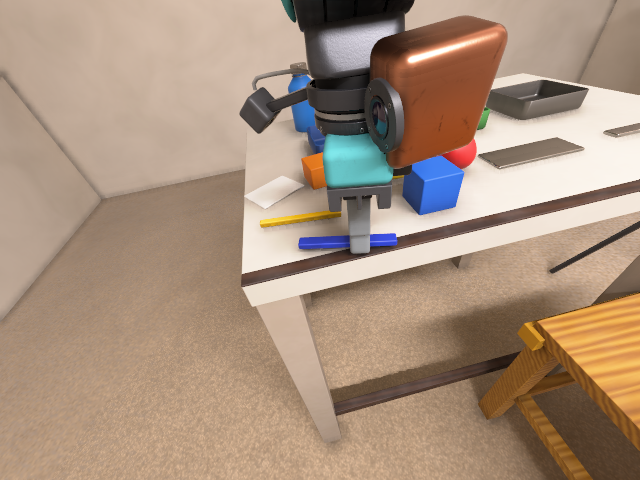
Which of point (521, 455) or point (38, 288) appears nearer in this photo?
point (521, 455)

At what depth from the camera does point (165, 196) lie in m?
2.114

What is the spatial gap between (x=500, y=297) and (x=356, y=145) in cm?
118.2

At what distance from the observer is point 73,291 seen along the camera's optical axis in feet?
4.645

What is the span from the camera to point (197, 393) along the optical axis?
93.5 centimetres

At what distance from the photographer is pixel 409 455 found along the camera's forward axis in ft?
2.415

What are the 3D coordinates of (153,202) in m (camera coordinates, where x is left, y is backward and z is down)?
(1.322, -2.064, -0.298)

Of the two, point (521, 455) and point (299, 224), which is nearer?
point (299, 224)

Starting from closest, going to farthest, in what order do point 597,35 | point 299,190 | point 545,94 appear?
1. point 299,190
2. point 545,94
3. point 597,35

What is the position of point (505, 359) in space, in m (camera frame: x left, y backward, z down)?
(-0.530, -0.742, 0.341)

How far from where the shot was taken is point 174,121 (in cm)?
197.0

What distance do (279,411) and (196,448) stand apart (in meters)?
0.270

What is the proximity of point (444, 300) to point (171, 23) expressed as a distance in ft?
7.331

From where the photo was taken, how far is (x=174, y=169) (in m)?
2.192

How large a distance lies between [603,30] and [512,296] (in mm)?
2742

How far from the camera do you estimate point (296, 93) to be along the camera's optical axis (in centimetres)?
20.1

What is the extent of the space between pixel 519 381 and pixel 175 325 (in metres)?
1.245

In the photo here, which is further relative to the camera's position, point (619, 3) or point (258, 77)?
point (619, 3)

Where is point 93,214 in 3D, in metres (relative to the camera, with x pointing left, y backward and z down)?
(1.779, -2.042, -0.200)

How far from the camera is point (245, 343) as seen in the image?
105.7 cm

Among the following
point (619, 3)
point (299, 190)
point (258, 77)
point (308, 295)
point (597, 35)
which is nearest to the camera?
point (258, 77)

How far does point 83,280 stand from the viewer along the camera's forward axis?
1.473m

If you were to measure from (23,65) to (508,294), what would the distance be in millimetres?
2978
